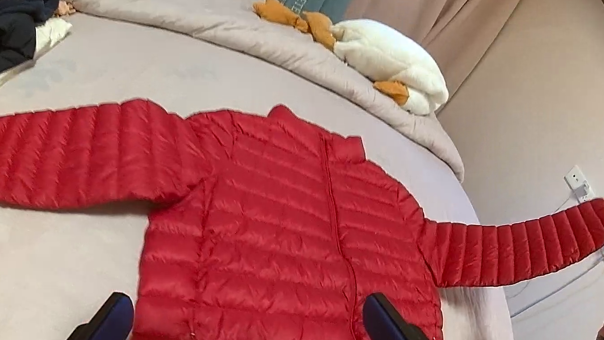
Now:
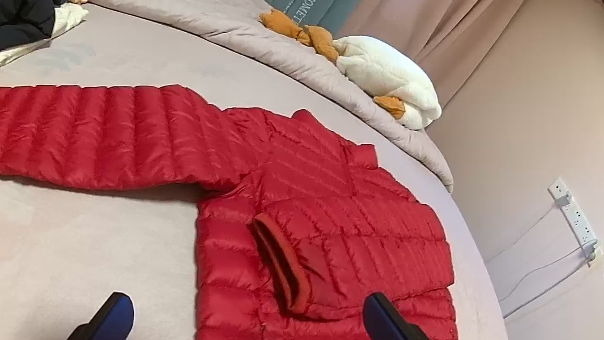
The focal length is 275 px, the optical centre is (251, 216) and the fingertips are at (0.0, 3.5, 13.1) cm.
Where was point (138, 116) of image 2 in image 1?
[96, 136]
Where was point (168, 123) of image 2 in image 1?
[119, 141]
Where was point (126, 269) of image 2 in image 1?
[79, 280]
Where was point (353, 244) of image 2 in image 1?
[308, 249]
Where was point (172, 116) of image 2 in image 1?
[124, 134]
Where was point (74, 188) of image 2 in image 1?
[42, 209]
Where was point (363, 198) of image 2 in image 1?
[338, 196]
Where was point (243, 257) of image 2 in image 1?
[180, 269]
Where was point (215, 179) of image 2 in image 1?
[156, 194]
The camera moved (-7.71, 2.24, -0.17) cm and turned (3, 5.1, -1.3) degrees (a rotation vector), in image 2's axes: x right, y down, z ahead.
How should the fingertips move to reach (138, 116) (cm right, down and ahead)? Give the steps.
In image 1: (96, 136)
Lens distortion: too large to triangulate
Depth by eye ≈ 24.6 cm
Right of the camera ≈ -11.4 cm
Down from the camera ≈ -10.0 cm
Offset = (right, down, depth) − fingertips = (-11.4, -10.0, 24.6) − (0.0, 3.5, 13.1) = (-11.4, -13.5, 11.5) cm
Is that point where the fingertips would close? no
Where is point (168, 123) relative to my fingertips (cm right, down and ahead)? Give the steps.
In image 1: (119, 141)
Lens distortion: too large to triangulate
Depth by eye ≈ 25.2 cm
Right of the camera ≈ -8.2 cm
Down from the camera ≈ -9.2 cm
Offset = (right, down, depth) − fingertips = (-8.2, -9.2, 25.2) − (0.0, 3.5, 13.1) = (-8.2, -12.7, 12.1) cm
Is that point where the fingertips would close? no
